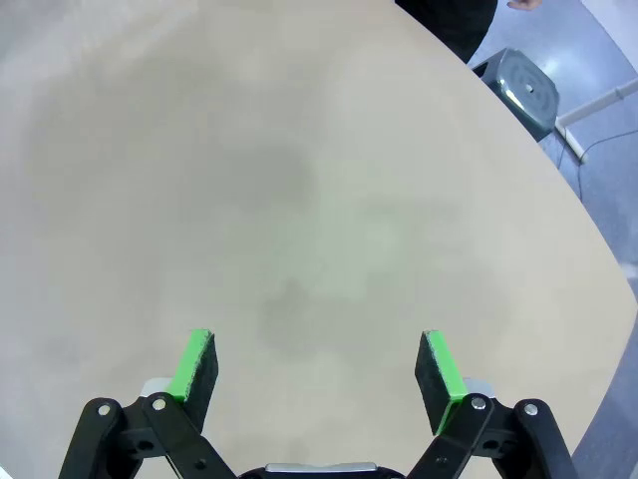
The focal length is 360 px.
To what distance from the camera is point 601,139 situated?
1567 millimetres

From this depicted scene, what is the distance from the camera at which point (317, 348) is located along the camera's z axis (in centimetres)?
25.7

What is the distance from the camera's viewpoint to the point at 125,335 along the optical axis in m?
0.23

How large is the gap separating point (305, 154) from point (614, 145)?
2308 mm

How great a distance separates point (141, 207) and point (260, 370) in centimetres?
14.8

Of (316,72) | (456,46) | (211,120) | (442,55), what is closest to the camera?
(211,120)

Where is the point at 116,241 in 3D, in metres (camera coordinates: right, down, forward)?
(-0.149, -0.004, 0.233)

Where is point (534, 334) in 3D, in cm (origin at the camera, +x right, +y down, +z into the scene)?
(21.0, 8.6, 30.3)

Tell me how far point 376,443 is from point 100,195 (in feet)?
0.95

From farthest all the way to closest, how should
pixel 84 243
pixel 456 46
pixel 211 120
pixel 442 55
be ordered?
pixel 456 46, pixel 442 55, pixel 211 120, pixel 84 243

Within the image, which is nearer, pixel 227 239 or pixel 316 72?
pixel 227 239

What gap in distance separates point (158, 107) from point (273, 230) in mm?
136

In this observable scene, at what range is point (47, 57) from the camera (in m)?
0.23

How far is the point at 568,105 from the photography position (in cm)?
150.2

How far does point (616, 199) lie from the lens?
1.54 meters

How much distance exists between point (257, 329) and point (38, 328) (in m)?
0.18

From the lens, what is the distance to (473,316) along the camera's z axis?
0.947 ft

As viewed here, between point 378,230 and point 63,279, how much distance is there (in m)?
0.25

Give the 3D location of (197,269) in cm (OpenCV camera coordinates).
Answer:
(-8.7, 1.6, 24.5)

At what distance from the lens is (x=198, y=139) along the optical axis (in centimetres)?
25.5

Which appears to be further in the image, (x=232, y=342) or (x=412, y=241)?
(x=412, y=241)

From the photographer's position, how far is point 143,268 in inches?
9.30
